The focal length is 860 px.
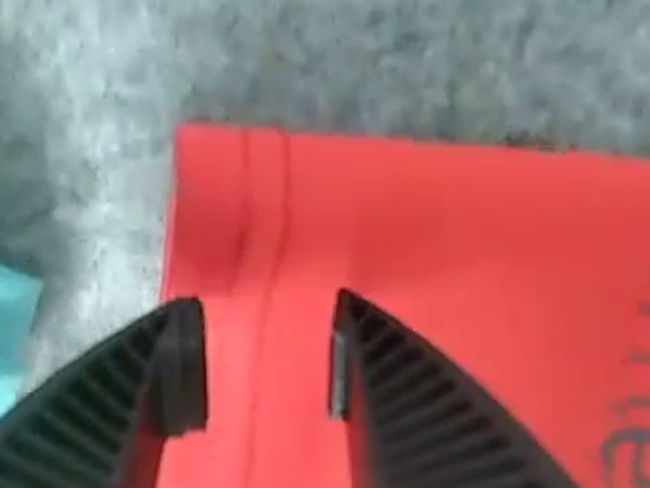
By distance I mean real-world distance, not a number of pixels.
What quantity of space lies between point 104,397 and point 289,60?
61 mm

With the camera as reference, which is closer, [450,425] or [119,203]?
[450,425]

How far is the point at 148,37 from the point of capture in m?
0.134

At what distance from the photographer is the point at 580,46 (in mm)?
141

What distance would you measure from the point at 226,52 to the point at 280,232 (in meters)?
0.031

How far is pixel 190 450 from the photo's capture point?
155 mm

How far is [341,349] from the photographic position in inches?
4.85

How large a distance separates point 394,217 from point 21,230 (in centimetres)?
6.2

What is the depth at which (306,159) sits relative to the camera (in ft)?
0.460

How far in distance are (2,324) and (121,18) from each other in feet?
0.166

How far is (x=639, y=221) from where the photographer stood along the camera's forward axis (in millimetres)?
146

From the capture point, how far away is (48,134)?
0.138 meters

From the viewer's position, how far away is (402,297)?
0.467 feet

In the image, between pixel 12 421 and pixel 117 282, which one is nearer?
pixel 12 421

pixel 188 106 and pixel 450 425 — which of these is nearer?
pixel 450 425

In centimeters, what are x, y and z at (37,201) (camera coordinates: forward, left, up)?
(14.1, 4.8, 0.7)

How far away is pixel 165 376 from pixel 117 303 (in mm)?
34

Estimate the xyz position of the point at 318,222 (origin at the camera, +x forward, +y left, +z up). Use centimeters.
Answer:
(14.3, 0.1, 0.3)

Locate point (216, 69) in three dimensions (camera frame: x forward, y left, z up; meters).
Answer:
(0.137, 0.017, 0.028)

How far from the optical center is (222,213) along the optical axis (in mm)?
142

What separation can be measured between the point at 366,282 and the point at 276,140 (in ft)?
0.090
